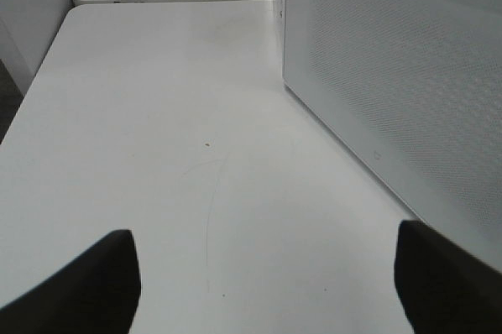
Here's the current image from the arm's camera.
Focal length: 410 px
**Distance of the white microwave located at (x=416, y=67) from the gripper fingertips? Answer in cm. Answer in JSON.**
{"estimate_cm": 27.1}

